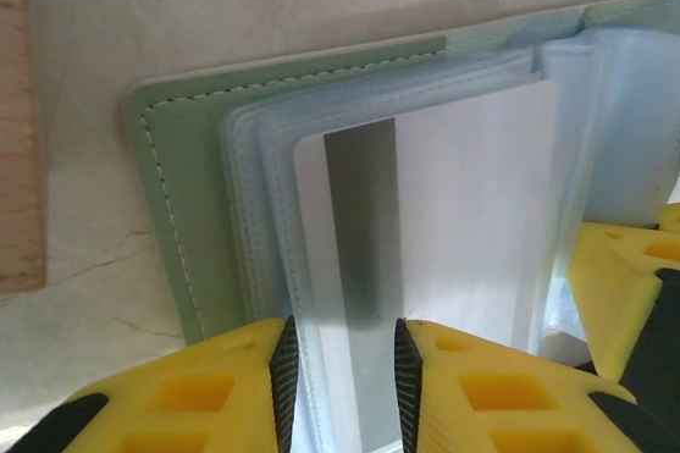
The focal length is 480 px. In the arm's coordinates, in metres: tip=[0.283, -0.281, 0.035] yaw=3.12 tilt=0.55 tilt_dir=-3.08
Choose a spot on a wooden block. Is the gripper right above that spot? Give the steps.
Wooden block: pixel (1, 191)
Going straight down, the gripper lands at: (331, 325)
Offset right in the picture ≈ -0.043 m
Offset up in the picture ≈ 0.051 m
Picture right, in the arm's axes = (cos(yaw), sin(yaw)) = (cos(3.12), sin(3.12)) = (-1.000, 0.022)
Picture up, in the arm's axes = (-sin(yaw), cos(yaw)) = (-0.022, -1.000)
Move = offset right * picture right + offset up * picture up = -0.043 * (-1.000, 0.022) + 0.051 * (-0.022, -1.000) = (0.042, -0.052) m
Goal = tip + move = (0.283, -0.281) + (0.042, -0.052) = (0.325, -0.333) m
Distance to move = sqrt(0.042^2 + (-0.052)^2) = 0.067 m
Lined up (within 0.02 m)? 0.067 >= 0.02, so no
